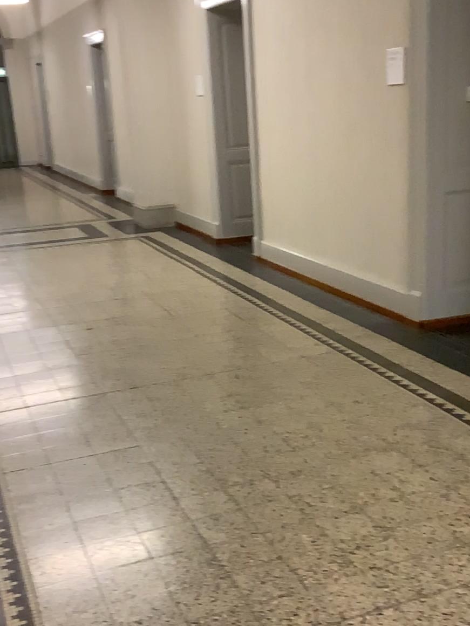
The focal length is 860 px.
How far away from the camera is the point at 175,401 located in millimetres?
4408

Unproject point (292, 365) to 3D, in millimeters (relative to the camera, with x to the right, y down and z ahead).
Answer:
(322, 295, 4813)

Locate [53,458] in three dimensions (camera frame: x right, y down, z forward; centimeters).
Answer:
(-81, 65, 383)

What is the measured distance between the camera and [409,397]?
13.9 feet

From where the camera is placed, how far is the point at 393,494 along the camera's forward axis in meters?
3.30

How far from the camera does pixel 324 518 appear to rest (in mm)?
3152

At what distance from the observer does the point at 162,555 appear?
2.98 metres

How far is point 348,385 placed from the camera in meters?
4.47

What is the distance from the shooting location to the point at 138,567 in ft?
9.54

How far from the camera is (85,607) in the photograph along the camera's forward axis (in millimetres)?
2692

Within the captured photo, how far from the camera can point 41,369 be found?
499 centimetres
